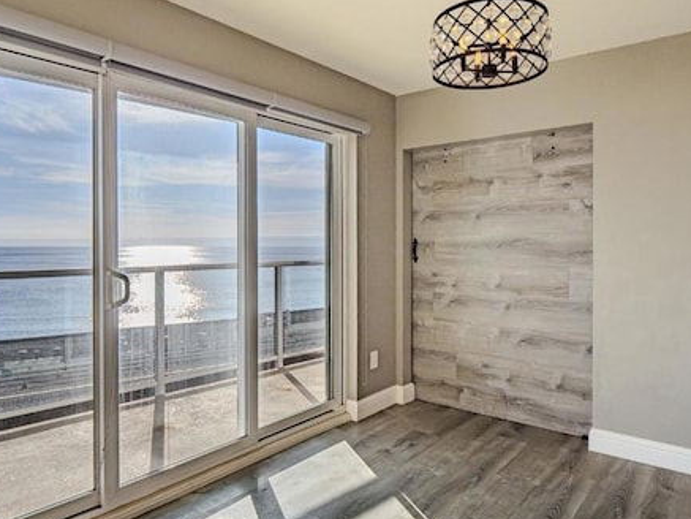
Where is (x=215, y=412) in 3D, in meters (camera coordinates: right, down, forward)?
(-0.73, 0.85, 2.85)

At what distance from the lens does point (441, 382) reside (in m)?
4.01

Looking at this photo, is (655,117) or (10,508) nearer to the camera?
(10,508)

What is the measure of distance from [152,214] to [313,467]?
1.63 meters

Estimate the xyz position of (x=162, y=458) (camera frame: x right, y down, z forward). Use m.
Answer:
(-0.92, 0.99, 2.56)

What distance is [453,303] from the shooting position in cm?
391

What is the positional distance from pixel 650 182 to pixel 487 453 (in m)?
1.83

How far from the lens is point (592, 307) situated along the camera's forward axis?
328 centimetres

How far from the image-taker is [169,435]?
2619 mm

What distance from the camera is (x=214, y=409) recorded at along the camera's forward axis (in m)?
2.85

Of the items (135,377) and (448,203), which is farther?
(448,203)

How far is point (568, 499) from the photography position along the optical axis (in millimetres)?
2563

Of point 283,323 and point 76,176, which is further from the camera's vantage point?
point 283,323

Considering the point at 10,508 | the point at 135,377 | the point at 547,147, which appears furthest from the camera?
the point at 547,147

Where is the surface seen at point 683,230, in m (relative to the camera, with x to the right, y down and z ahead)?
(1.85, -0.16, 2.86)

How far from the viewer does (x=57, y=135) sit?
7.06 ft

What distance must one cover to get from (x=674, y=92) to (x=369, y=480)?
2.70m

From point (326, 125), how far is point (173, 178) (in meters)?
1.20

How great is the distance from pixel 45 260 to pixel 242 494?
1455mm

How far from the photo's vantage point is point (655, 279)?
296cm

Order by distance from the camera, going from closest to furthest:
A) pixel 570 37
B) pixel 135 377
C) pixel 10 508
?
pixel 10 508
pixel 135 377
pixel 570 37

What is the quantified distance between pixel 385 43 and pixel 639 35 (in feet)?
4.63

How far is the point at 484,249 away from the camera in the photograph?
3735mm
